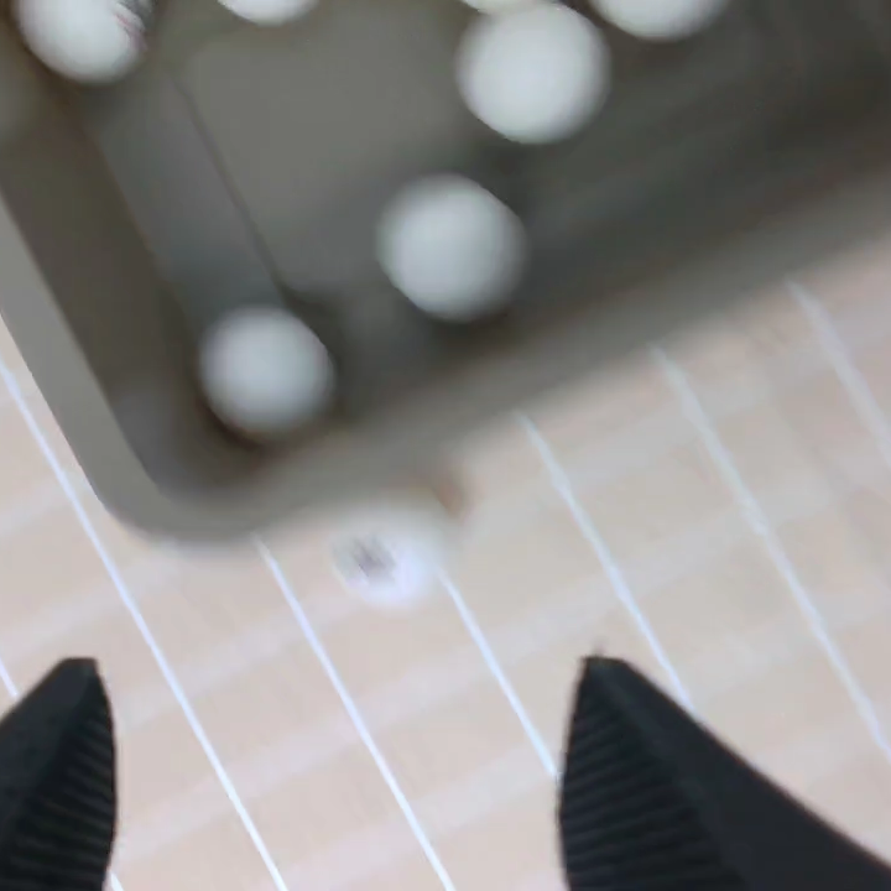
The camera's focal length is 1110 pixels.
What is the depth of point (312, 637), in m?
0.37
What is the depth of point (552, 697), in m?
0.36
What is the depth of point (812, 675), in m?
0.36
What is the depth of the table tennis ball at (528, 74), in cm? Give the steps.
Actual span ~ 4.5 cm
Edge pixels: (462, 91), (608, 54)
Span in pixels = sqrt((608 - 462)**2 + (91 - 54)**2) = 151 px
Distance = focal length * actual span / span in pixels = 1110 * 4.5 / 151 = 33.1 cm
